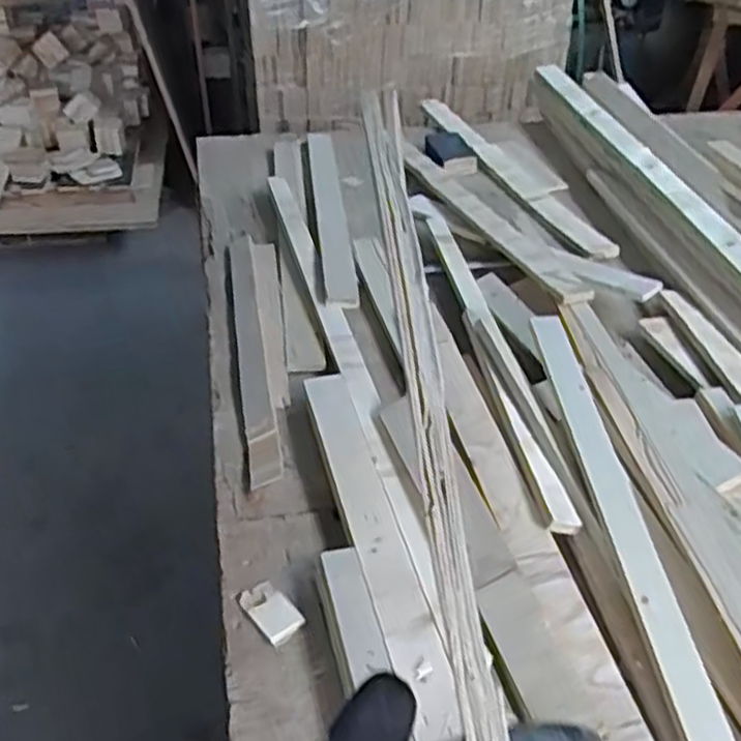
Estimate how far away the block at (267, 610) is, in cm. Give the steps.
Edges: (246, 590), (288, 639)
True span ≈ 6.2 cm
Span in pixels = √((288 - 246)² + (639 - 590)²) = 65 px
Focal length ≈ 790 px
Distance from the camera = focal length · true span / span in pixels = 790 · 6.2 / 65 = 75.4 cm
